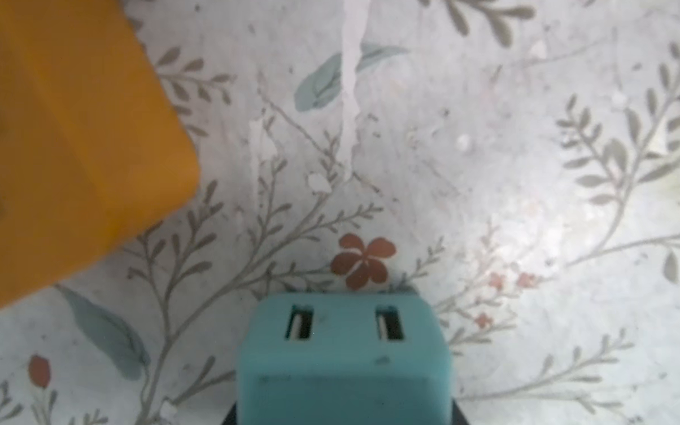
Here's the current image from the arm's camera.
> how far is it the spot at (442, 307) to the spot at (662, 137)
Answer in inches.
I'd say 2.2 inches.
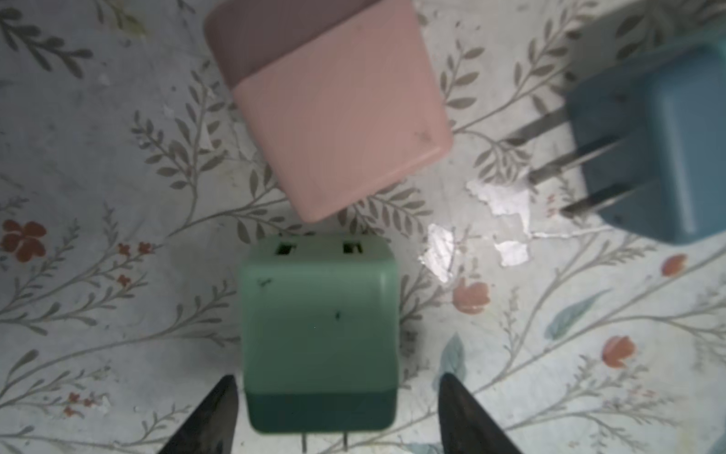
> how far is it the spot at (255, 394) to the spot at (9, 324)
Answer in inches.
I'd say 3.7 inches.
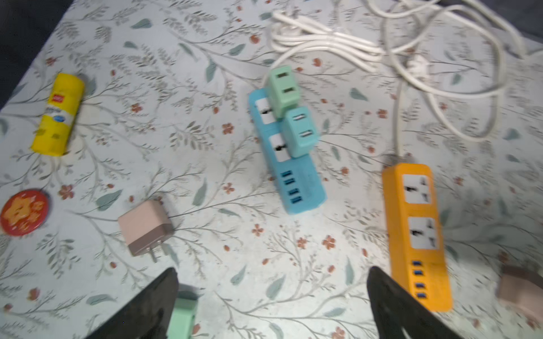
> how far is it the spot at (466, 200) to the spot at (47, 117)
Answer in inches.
I'd say 22.1 inches.
